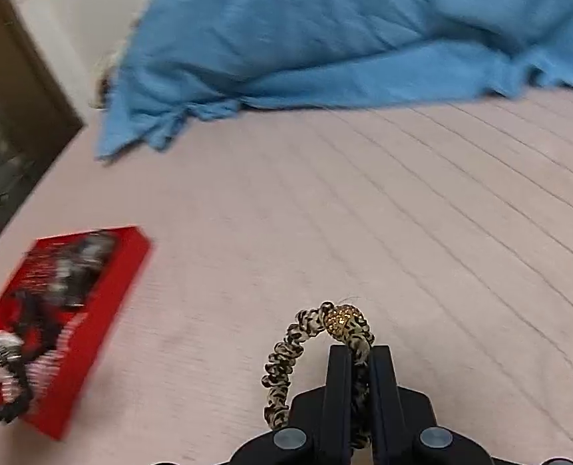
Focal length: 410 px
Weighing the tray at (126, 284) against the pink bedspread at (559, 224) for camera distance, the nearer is the pink bedspread.
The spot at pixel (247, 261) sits 0.361 m from the camera.
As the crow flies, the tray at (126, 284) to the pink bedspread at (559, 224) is 0.398 m.
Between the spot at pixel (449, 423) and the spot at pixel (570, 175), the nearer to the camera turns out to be the spot at pixel (449, 423).
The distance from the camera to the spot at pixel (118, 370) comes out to 0.329 m.
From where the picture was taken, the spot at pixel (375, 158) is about 0.392 m away.
